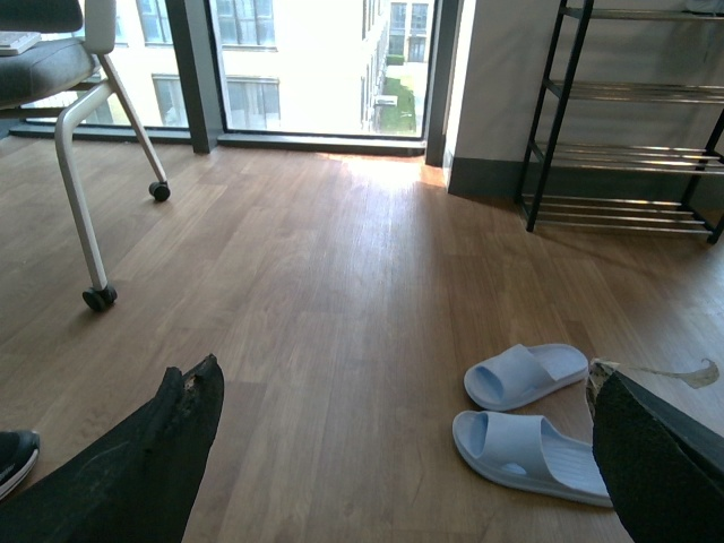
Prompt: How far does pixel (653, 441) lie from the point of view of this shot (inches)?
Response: 3.1 in.

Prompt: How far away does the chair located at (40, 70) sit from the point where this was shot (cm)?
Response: 77.0 cm.

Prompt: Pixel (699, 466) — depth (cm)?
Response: 7.1 cm.

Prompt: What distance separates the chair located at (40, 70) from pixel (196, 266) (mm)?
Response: 467 mm.

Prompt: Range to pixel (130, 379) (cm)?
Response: 75.6 cm.

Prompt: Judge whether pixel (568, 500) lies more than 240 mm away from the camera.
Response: Yes.

